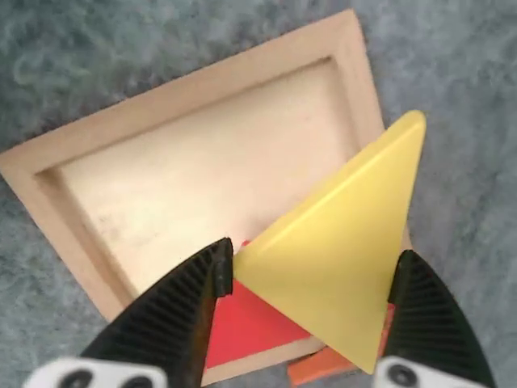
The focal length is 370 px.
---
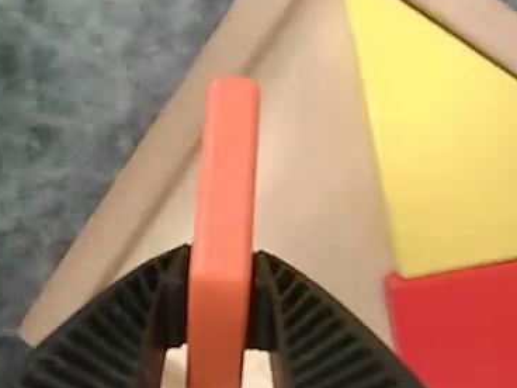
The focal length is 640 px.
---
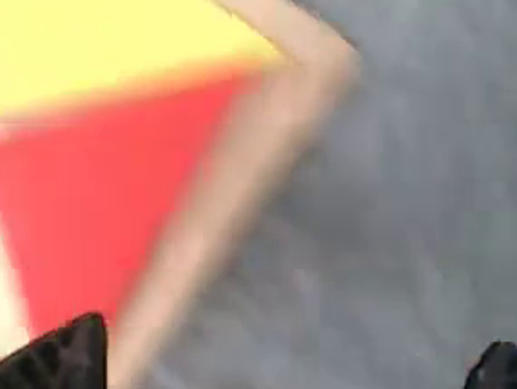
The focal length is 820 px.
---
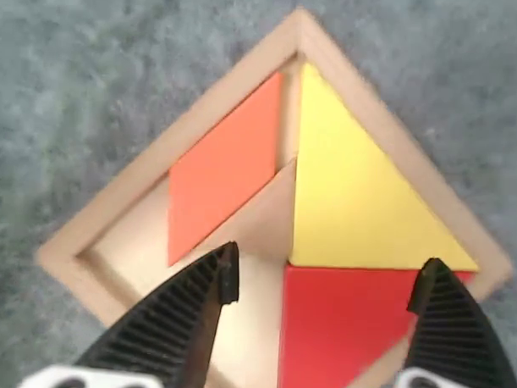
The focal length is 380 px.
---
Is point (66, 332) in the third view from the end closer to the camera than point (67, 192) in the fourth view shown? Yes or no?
yes
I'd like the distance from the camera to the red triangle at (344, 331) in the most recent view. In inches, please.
5.5
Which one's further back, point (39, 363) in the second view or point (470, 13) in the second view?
point (470, 13) in the second view
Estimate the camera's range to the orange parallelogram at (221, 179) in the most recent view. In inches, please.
5.3
